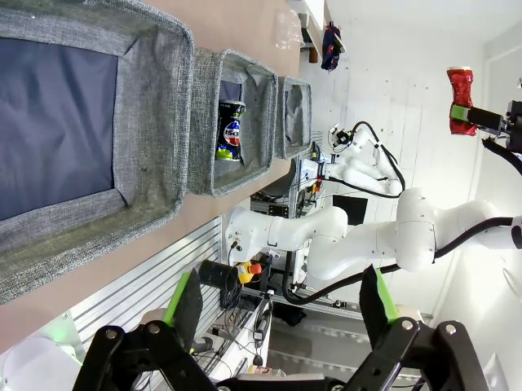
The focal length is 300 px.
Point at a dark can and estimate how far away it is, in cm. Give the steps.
Position in the image: (231, 109)
Opposite edges: (228, 159), (232, 100)
Apparent span = sqrt((232 - 228)^2 + (159 - 100)^2) = 59 px
Real span: about 10.9 cm
Depth = focal length * real span / apparent span = 300 * 10.9 / 59 = 55.4 cm
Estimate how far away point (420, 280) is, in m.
3.50
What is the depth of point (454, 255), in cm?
323.2
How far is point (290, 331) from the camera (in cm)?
365.5
